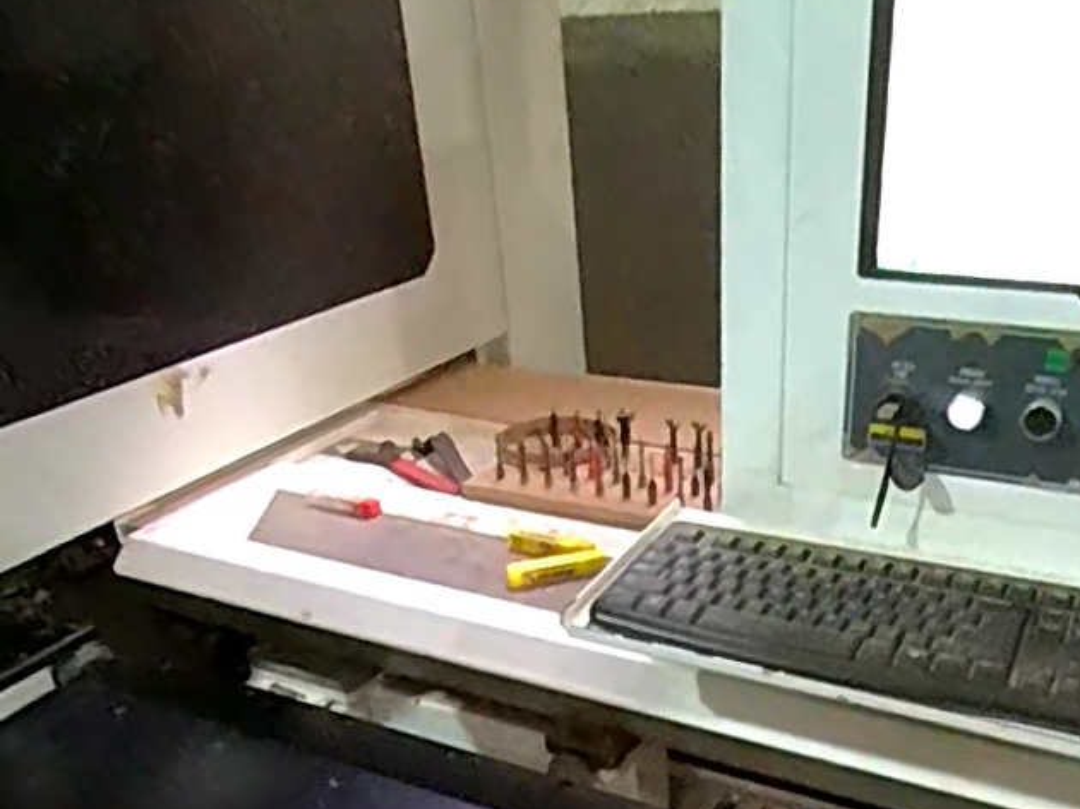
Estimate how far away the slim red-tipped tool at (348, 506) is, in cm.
116.8
